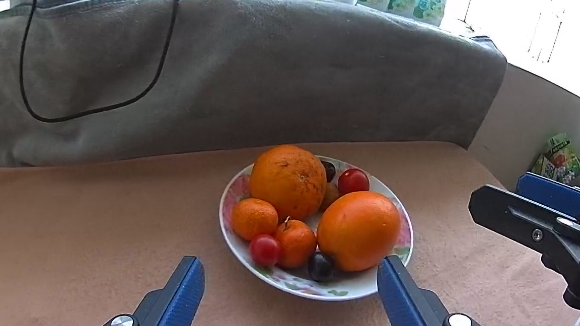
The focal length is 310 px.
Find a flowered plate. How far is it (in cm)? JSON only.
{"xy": [348, 284], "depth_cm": 23.3}
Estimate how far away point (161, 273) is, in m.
0.233
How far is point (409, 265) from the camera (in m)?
0.279
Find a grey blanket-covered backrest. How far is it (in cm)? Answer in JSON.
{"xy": [259, 69], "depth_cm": 29.4}
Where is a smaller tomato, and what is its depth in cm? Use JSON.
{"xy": [351, 180], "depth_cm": 30.5}
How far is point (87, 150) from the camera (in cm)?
28.3
